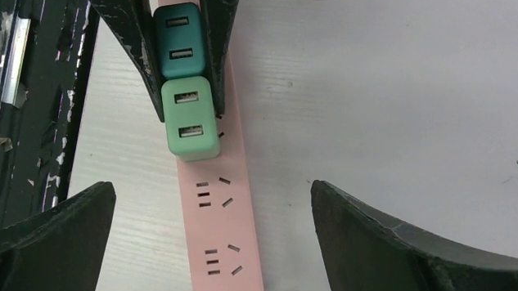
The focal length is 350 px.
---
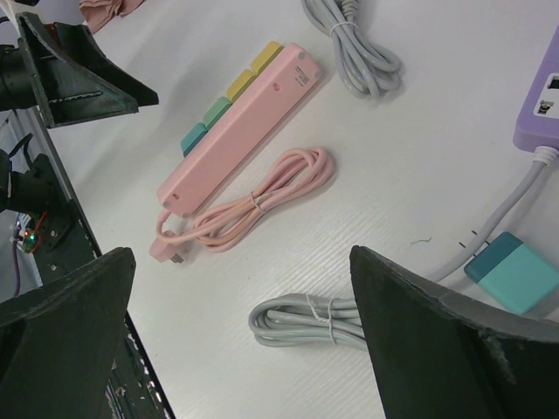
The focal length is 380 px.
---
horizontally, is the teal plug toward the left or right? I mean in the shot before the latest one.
Left.
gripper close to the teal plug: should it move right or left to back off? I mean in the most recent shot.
Left.
